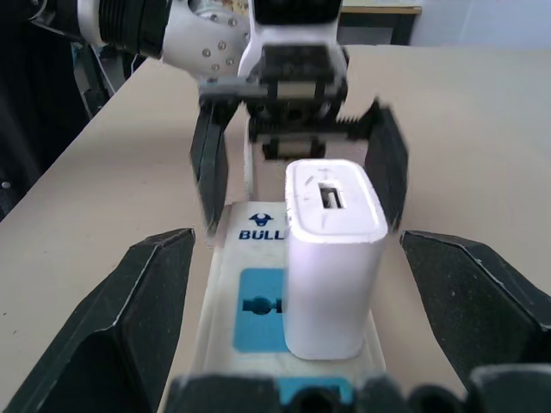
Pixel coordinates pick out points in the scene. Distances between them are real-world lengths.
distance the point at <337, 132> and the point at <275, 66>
~46 mm.

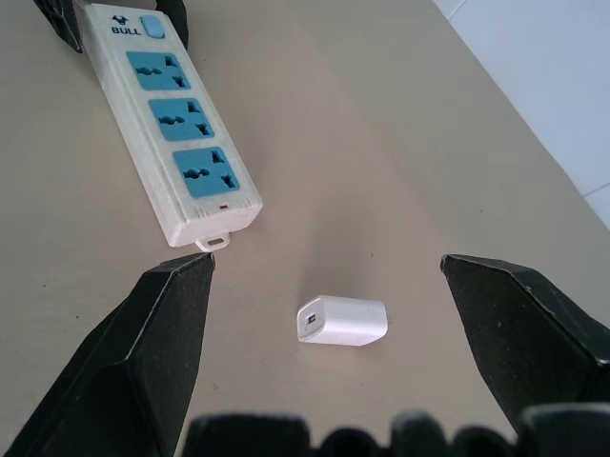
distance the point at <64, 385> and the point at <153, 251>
~177 mm.

